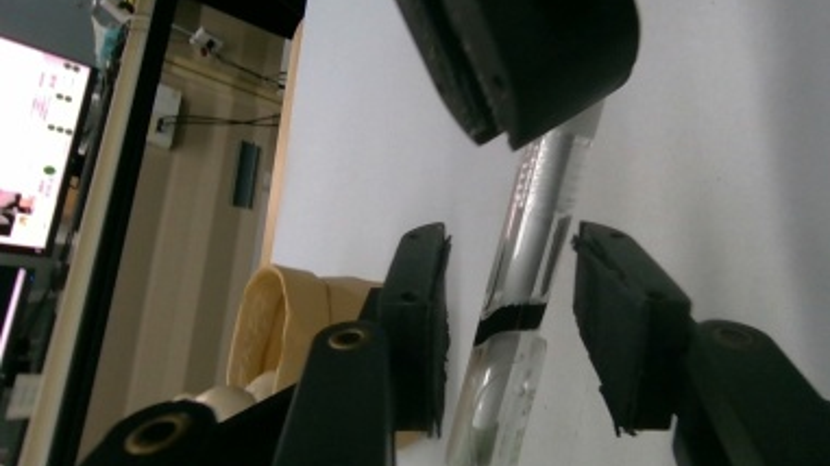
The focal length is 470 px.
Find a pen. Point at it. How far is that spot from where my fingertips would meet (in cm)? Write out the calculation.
Where the fingertips would meet: pixel (502, 266), depth ≈ 11.4 cm
Pen: pixel (530, 244), depth ≈ 8.5 cm
Ahead = object depth − fingertip depth = 8.5 − 11.4 = -2.9 cm
Right of the fingertips ≈ 0.3 cm
Down from the fingertips ≈ -0.6 cm
Total distance = √(ahead² + right² + down²) = √((-2.9)² + 0.3² + (-0.6)²) = 3.0 cm
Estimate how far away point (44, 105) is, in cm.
132.9
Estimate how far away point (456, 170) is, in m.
0.248
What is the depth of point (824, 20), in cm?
13.1
